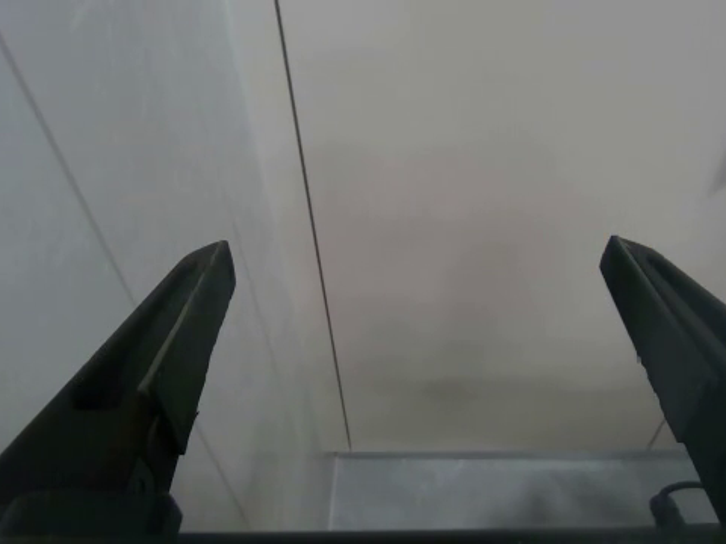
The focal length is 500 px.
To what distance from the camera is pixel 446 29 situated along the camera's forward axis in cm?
31.1

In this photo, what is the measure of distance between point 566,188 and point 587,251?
2.87 inches

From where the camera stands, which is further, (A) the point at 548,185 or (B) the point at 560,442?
(B) the point at 560,442

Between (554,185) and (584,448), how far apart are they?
436mm

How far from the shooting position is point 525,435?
626 mm

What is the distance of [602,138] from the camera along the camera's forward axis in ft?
1.160

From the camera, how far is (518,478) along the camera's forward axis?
71.8cm

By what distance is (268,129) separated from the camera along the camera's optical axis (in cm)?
36.1

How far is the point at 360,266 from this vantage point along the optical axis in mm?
438

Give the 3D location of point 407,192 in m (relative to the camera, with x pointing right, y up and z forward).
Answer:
(0.036, 0.062, 0.387)

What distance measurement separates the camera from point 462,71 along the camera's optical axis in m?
0.327

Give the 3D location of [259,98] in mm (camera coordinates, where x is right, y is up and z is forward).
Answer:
(-71, 120, 345)

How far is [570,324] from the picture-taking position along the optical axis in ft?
1.587

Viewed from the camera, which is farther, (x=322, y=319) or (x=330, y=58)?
(x=322, y=319)

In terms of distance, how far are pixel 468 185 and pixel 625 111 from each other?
0.121m

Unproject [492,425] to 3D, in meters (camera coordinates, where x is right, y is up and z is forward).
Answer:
(0.163, -0.193, 0.608)

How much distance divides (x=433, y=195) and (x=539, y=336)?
20.8 cm

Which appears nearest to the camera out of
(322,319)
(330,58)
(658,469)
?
(330,58)

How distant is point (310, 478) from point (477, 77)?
46.9 centimetres

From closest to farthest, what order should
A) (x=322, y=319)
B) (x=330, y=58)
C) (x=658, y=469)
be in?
(x=330, y=58)
(x=322, y=319)
(x=658, y=469)

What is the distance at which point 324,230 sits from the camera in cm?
41.4

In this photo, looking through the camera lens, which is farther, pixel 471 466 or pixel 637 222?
pixel 471 466

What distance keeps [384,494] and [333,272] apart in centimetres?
43.2
